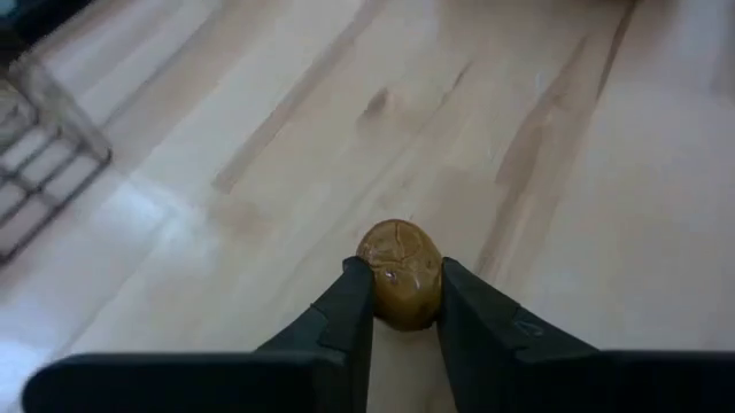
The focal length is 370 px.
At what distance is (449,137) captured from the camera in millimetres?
150

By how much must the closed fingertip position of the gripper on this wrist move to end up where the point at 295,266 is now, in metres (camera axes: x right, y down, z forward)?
(-0.037, 0.001, 0.023)

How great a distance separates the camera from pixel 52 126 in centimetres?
21.0

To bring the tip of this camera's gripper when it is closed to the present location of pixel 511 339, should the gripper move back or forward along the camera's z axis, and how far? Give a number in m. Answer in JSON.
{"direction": "back", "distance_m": 0.048}

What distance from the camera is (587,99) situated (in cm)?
14.6

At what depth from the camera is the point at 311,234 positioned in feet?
0.455

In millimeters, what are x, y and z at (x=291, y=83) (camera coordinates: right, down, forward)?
(-40, -64, 188)

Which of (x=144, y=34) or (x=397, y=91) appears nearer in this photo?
(x=397, y=91)

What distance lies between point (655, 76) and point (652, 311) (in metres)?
0.098

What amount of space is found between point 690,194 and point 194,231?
7.00 inches

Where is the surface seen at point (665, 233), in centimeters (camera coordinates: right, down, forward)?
(9.1, 0.7, 11.4)

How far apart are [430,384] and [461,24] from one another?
0.547 ft

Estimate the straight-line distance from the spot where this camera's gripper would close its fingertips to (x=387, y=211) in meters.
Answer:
0.034

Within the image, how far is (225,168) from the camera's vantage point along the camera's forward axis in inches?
6.52

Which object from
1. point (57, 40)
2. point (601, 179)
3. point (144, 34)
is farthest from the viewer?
point (57, 40)

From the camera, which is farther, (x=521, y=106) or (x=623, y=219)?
(x=521, y=106)

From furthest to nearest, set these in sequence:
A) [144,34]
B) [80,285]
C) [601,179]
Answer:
[144,34] → [80,285] → [601,179]

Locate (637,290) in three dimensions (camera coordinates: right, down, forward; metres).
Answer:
(0.077, 0.023, 0.107)

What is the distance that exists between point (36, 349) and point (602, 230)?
0.667 feet

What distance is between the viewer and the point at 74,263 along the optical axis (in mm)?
154

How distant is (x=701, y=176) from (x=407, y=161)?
0.098 m

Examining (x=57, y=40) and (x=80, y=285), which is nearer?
(x=80, y=285)

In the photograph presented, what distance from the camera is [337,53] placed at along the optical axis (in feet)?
0.635

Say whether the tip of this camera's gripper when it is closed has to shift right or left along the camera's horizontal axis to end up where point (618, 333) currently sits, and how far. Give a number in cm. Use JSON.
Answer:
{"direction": "right", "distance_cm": 5.9}

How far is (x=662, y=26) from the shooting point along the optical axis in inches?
6.24

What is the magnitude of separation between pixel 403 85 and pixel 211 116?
9.7 centimetres

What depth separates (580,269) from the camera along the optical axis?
11.3 cm
